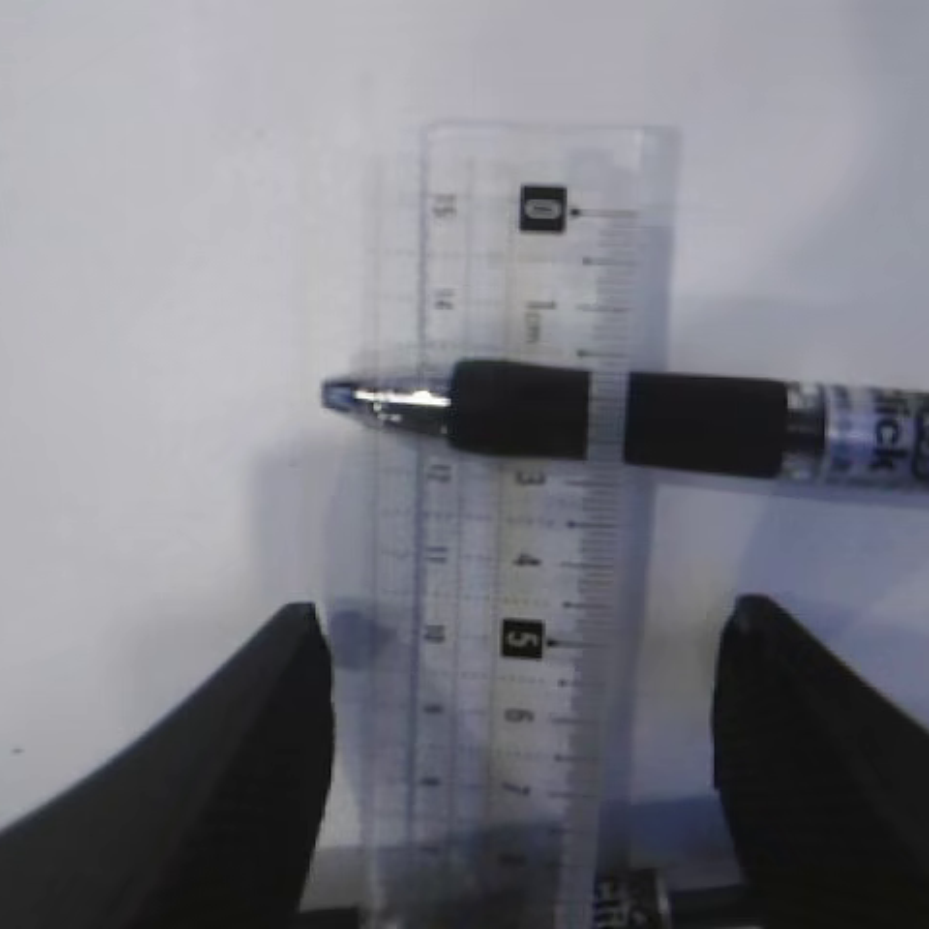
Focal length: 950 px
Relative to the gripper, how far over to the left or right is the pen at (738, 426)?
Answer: About 0.025 meters right.
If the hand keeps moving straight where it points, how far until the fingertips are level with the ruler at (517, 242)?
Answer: 0.014 meters more.
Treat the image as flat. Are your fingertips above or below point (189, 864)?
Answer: The fingertips appear above point (189, 864) in the image.
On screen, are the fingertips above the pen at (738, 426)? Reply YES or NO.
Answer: NO.
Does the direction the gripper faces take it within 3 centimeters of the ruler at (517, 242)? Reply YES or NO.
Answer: NO.
